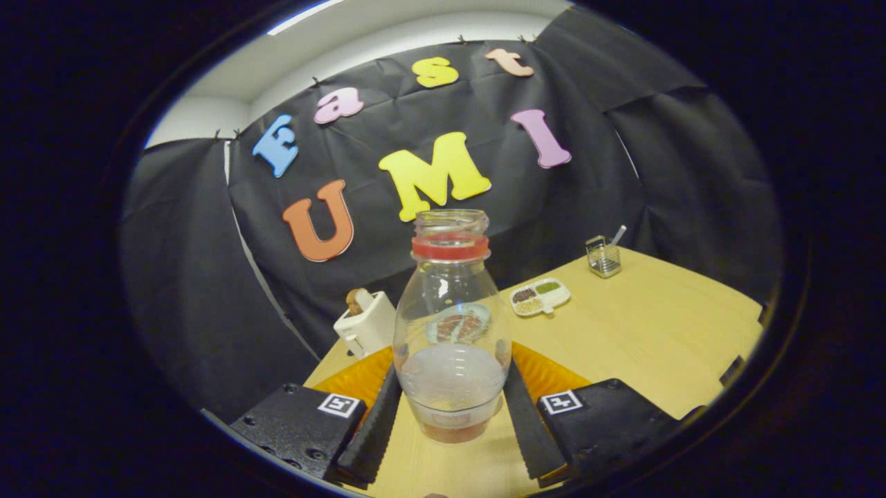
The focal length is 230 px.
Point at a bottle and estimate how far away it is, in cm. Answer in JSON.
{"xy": [450, 327], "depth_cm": 9.1}
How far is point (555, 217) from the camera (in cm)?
78.8
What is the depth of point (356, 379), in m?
0.093
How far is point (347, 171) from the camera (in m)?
0.744
